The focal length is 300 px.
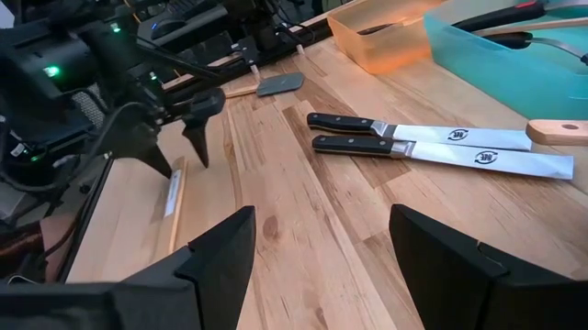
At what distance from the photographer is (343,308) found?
22.2 centimetres

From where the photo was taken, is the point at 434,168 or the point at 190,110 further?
the point at 190,110

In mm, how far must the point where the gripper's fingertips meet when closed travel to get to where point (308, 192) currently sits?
215

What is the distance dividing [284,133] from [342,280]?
241 millimetres

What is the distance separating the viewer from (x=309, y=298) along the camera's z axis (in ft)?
0.774

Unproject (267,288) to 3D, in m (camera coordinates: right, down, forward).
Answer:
(-0.029, 0.104, 0.254)

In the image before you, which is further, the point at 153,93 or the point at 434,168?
the point at 153,93

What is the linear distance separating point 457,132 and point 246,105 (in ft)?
1.155

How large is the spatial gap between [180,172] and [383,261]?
0.317m

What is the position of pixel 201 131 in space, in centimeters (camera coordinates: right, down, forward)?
(-12.7, -4.4, 37.9)

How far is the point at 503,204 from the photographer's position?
0.241 m

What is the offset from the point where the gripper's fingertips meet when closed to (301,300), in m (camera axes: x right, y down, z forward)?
(-0.010, 0.089, 0.128)

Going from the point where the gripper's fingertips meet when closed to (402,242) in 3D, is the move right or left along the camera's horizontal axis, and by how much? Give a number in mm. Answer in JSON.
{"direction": "right", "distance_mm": 22}

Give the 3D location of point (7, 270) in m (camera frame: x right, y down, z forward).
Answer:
(-0.305, 0.109, 0.307)

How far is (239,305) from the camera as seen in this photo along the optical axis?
0.279ft

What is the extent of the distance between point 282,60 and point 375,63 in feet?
0.822

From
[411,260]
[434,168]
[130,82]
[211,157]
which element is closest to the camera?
[411,260]

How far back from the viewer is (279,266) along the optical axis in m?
0.267

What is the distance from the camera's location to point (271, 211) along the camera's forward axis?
32.0cm

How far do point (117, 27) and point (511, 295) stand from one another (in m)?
0.385

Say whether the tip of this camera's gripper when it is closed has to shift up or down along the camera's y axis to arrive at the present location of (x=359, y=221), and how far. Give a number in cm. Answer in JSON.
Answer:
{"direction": "down", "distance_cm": 3.2}

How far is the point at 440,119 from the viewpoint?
0.341 m

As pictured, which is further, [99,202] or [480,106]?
[99,202]

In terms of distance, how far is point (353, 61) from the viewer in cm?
52.4

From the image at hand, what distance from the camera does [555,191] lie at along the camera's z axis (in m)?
0.236

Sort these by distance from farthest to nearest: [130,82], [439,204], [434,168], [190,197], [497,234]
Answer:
[190,197] > [130,82] > [434,168] > [439,204] > [497,234]

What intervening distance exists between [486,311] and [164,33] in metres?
1.116
